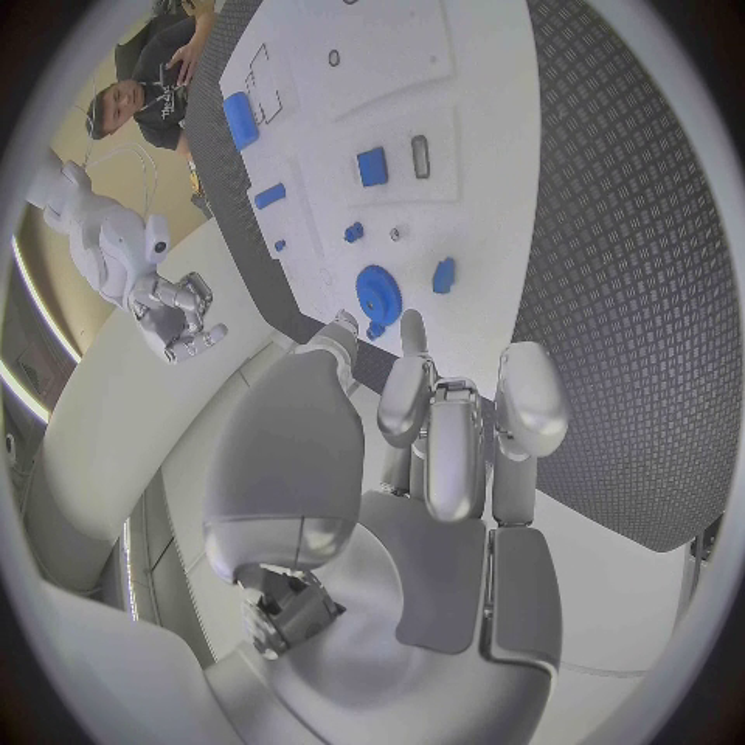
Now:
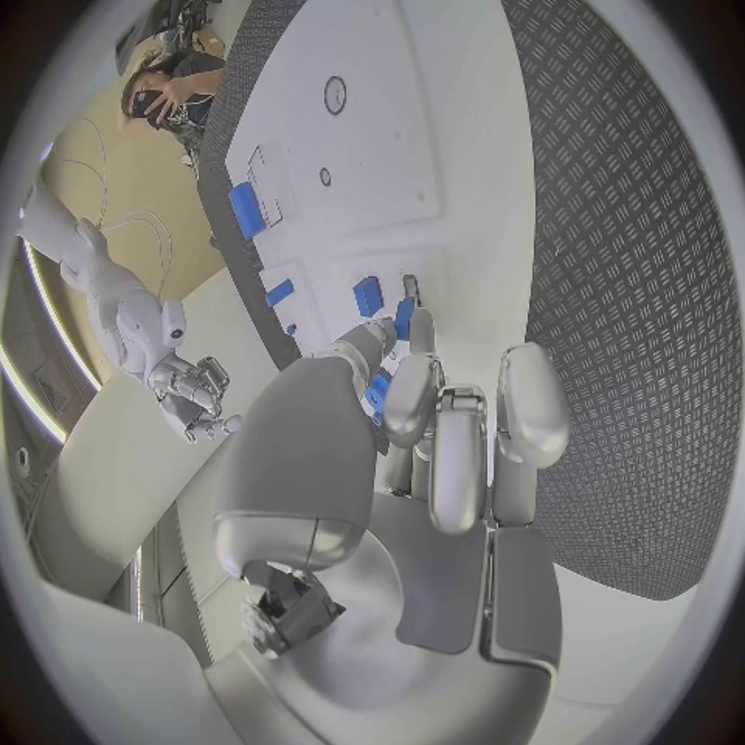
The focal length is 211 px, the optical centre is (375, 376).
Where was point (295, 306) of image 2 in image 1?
[286, 214]
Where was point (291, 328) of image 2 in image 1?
[279, 245]
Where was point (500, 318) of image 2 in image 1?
[514, 175]
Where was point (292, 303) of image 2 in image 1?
[282, 210]
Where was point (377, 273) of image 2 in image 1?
[384, 143]
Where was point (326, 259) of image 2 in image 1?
[326, 146]
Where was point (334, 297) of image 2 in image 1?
[331, 188]
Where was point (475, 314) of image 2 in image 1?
[488, 172]
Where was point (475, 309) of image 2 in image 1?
[488, 167]
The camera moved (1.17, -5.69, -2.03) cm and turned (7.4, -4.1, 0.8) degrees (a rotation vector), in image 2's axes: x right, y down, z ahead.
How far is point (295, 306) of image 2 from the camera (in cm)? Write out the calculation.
Match in image 1: (286, 214)
Lens distortion: too large to triangulate
Depth by eye ~ 28.4 cm
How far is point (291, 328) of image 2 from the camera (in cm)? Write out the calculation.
Match in image 1: (279, 245)
Lens distortion: too large to triangulate
Depth by eye ~ 31.6 cm
